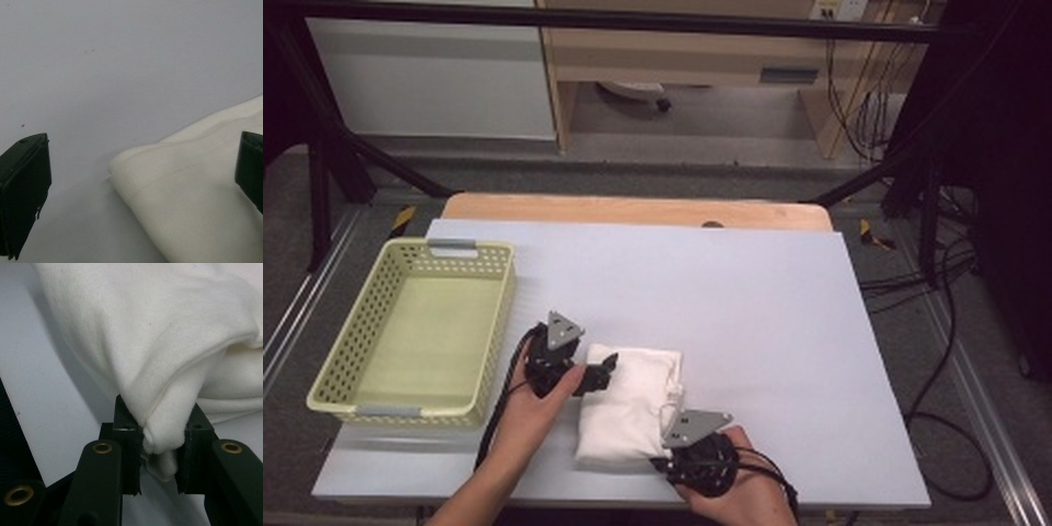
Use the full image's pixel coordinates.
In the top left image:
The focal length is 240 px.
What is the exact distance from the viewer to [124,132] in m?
0.15

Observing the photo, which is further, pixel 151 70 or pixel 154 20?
pixel 154 20

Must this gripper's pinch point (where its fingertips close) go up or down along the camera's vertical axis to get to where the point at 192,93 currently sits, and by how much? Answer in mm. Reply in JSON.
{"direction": "up", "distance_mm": 35}

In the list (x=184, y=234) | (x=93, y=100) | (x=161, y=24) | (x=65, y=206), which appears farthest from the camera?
(x=161, y=24)

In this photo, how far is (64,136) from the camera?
14.2cm

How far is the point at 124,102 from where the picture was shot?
162mm

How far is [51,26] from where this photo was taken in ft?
0.69

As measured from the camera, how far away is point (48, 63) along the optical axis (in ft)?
0.59

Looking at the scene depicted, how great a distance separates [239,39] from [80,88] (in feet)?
0.50

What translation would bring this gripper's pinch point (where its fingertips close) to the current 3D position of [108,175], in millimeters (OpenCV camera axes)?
(-16, 17, 16)

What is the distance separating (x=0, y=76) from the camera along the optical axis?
167 millimetres

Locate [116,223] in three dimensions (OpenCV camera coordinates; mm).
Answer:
(-7, 45, 116)

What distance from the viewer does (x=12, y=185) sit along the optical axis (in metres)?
0.07

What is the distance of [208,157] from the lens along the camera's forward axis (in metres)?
0.12

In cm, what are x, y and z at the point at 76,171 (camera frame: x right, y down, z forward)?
(-3.1, 2.2, 12.9)

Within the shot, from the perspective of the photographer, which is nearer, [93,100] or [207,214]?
[207,214]

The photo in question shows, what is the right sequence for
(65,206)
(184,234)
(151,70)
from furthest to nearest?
(151,70) → (65,206) → (184,234)

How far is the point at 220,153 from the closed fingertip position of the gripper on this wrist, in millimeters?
43

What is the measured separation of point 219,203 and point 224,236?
1.3 centimetres

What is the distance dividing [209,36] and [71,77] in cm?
13.2

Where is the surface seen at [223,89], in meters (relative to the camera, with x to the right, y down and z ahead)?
(0.067, -0.031, 0.179)

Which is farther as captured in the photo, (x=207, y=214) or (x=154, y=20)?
(x=154, y=20)

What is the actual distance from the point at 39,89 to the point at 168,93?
0.296ft

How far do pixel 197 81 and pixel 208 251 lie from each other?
0.412 feet

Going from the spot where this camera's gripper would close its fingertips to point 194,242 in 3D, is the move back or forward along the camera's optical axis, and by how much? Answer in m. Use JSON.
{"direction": "back", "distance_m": 0.025}

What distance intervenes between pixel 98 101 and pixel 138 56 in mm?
59

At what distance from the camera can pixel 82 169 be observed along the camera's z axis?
130 millimetres
